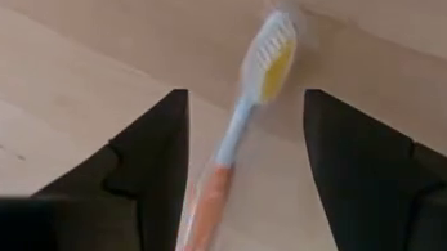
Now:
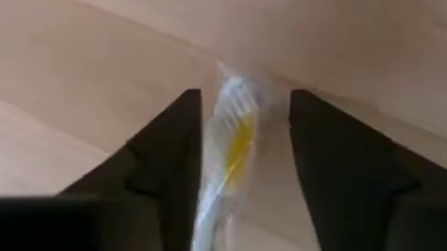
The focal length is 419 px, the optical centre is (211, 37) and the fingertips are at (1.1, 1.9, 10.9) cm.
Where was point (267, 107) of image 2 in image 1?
[300, 33]
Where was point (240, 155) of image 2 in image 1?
[277, 72]
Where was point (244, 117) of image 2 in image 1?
[284, 41]
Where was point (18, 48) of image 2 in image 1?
out of view
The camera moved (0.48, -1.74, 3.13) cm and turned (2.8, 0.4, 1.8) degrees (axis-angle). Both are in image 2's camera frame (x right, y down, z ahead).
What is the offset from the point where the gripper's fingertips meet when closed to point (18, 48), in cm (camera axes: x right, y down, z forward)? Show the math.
In image 1: out of view, so can't triangulate
Depth by eye ~ 15.5 cm
Right of the camera = (x - centre x) * depth / focal length = (18 - 211) * 15.5 / 419 = -7.1 cm
Down from the camera = (y - centre y) * depth / focal length = (48 - 37) * 15.5 / 419 = 0.4 cm
From the fingertips = (right, down, depth) - fingertips = (-7.1, 0.4, 15.5) - (1.1, 1.9, 10.9) = (-8.2, -1.5, 4.6) cm
Would the fingertips close on that exact spot? no
